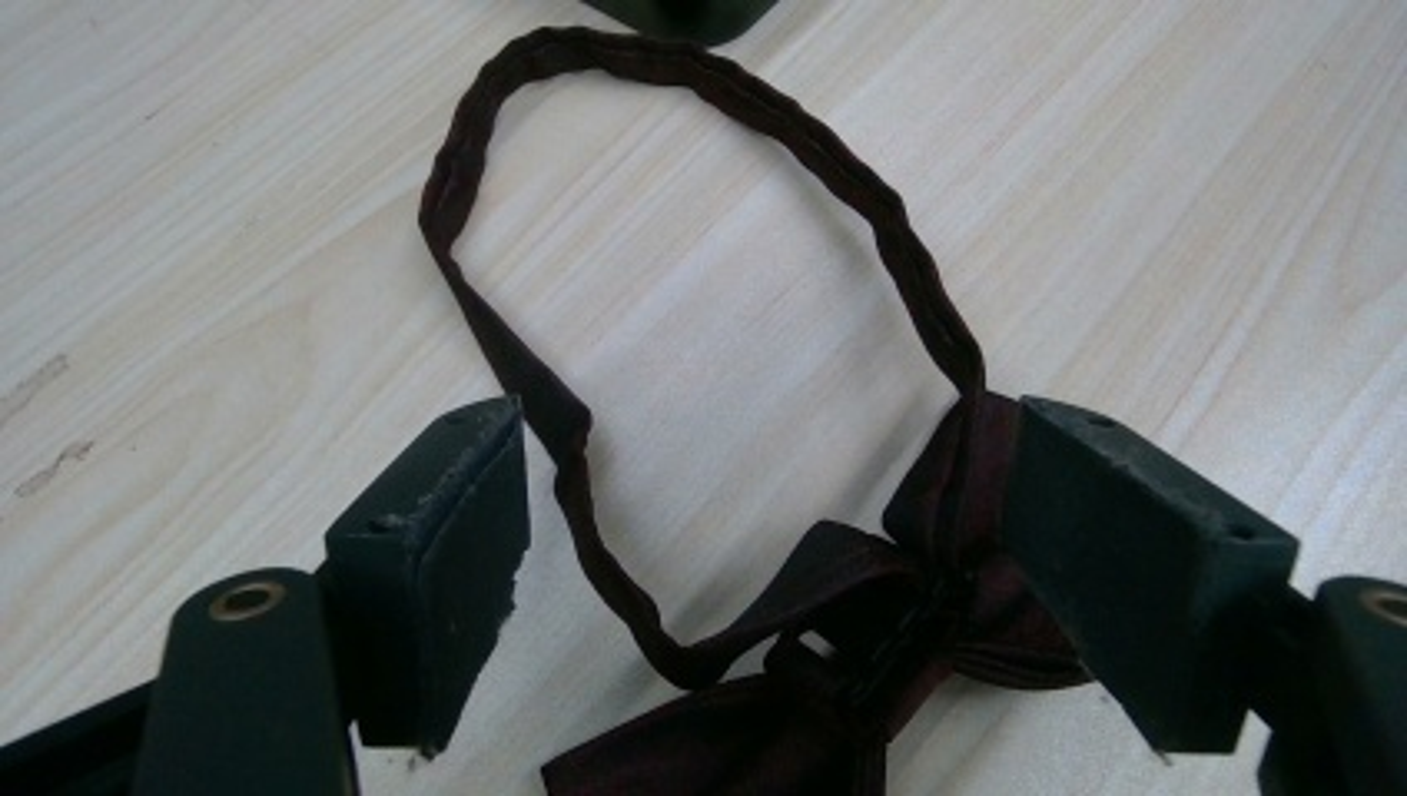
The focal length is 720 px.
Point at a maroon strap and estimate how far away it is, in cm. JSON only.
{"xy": [920, 605], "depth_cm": 11.6}
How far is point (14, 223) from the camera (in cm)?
19.5
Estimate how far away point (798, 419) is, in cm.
15.2
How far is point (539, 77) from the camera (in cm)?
19.5
